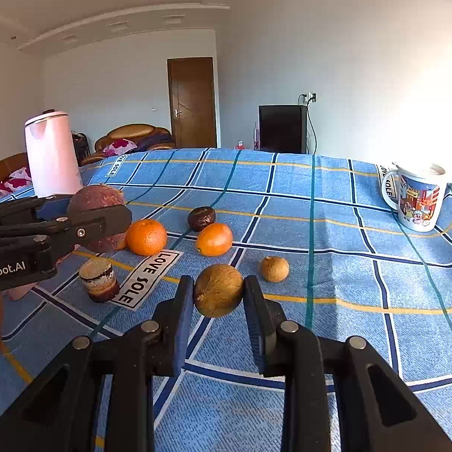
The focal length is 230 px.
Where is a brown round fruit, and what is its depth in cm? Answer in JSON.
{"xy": [218, 290], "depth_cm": 10.8}
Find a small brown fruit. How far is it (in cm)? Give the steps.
Location: (274, 269)
Edge pixels: (259, 269), (290, 269)
Size in pixels = 290 − 259 = 31 px
Physical size ≈ 2.8 cm
Distance from the camera = focal length × physical size ÷ size in pixels = 230 × 2.8 ÷ 31 = 20.8 cm
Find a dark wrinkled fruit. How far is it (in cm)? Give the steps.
Location: (201, 218)
Edge pixels: (188, 225), (213, 209)
Size in pixels = √((213 − 188)² + (225 − 209)²) = 30 px
Physical size ≈ 3.9 cm
Distance from the camera = focal length × physical size ÷ size in pixels = 230 × 3.9 ÷ 30 = 29.9 cm
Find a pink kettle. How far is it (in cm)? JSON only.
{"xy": [52, 153], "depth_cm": 41.4}
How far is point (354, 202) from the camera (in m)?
0.34
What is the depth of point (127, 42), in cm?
309.6
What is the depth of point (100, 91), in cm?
339.5
